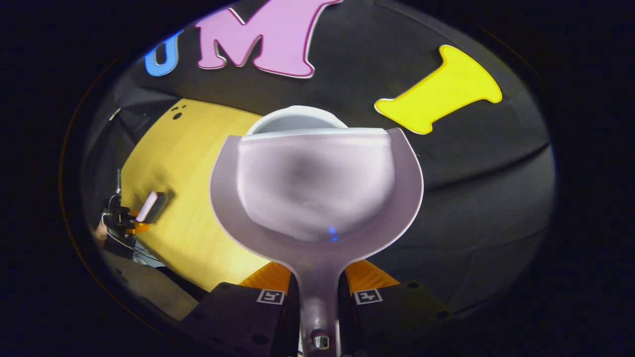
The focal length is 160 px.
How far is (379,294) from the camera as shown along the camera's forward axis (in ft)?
0.198

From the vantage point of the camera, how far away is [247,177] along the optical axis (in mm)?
165

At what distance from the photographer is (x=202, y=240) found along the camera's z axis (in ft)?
1.216

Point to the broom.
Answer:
(147, 207)

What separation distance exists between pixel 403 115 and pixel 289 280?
34.3 centimetres

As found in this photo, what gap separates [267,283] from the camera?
0.081m

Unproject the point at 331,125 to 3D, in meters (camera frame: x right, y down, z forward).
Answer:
(0.027, -0.132, 0.304)

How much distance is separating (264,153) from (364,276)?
0.165 meters

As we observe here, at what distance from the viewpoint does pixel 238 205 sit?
14.9 cm

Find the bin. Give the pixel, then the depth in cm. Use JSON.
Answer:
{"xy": [297, 119], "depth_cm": 30.7}

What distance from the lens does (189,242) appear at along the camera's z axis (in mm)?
355

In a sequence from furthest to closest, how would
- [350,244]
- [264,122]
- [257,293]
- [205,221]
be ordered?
1. [205,221]
2. [264,122]
3. [350,244]
4. [257,293]

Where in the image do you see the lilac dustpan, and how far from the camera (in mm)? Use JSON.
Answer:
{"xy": [317, 188], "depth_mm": 164}

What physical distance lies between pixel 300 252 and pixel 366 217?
0.251 feet

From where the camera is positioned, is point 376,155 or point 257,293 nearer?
point 257,293

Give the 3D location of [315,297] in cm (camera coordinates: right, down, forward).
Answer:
(-0.2, 8.4, 7.7)

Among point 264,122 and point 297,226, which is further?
point 264,122

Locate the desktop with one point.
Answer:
(183, 188)

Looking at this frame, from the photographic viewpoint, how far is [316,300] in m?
0.075

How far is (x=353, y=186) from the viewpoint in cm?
16.4

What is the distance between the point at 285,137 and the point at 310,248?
0.134 metres
